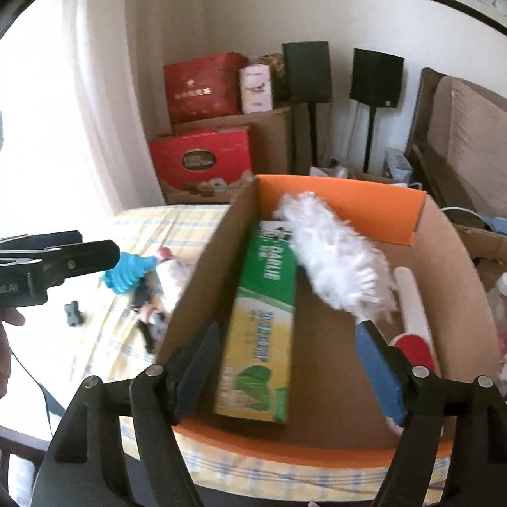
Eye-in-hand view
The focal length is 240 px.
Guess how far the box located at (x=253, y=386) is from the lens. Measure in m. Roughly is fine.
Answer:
0.17 m
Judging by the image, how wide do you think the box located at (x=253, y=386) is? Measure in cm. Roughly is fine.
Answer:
6 cm
